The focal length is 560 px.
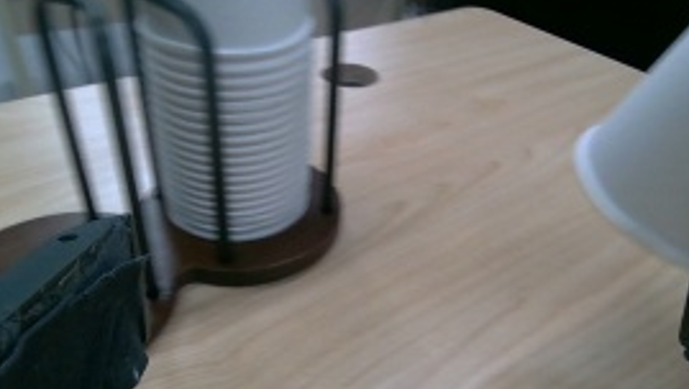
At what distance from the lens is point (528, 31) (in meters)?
0.60

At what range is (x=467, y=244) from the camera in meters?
0.30

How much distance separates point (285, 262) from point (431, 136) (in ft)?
0.57

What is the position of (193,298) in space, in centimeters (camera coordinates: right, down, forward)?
(-7.2, 4.9, 26.3)

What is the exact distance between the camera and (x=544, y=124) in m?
0.43

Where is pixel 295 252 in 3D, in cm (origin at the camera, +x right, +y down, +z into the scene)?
(-2.4, 2.9, 27.6)

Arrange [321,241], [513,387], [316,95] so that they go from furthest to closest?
[316,95]
[321,241]
[513,387]

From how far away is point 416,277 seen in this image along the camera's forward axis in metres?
0.28

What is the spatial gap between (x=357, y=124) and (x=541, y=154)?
13.3 centimetres

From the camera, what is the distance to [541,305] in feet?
0.88

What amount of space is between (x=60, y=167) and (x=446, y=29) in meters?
0.40

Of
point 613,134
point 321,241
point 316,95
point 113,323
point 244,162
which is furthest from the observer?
point 316,95

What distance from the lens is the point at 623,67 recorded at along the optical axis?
1.740ft

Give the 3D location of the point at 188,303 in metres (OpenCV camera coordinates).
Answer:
(-0.073, 0.051, 0.260)

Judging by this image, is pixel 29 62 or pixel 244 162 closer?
pixel 244 162

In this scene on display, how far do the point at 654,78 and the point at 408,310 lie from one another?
0.14 metres

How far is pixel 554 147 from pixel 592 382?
0.677ft

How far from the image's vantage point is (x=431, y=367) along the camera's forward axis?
0.772 ft

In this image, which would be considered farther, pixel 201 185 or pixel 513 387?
pixel 201 185

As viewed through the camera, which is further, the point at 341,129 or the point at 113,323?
the point at 341,129

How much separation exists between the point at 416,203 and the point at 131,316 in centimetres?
26.3

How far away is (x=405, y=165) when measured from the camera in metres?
0.37

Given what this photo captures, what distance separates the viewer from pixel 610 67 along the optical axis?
1.734 feet
